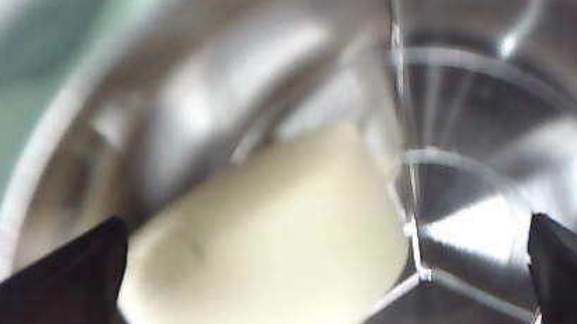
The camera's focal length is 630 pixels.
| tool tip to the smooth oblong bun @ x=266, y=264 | 14 millimeters |
